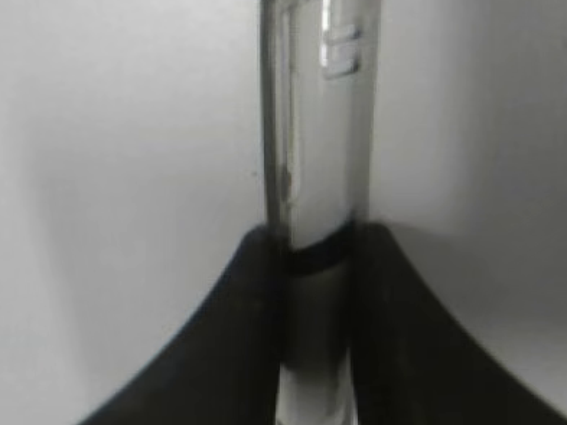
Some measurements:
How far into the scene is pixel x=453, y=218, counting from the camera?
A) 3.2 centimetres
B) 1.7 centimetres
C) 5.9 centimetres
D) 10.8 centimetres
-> D
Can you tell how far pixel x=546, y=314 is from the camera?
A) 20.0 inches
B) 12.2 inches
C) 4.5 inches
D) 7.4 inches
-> C
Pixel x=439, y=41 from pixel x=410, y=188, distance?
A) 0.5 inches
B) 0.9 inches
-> B
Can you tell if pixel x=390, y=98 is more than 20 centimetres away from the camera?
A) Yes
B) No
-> B
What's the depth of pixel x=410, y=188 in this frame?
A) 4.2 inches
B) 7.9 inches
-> A
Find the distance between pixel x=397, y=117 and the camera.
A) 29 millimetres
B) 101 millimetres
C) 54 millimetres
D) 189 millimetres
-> B
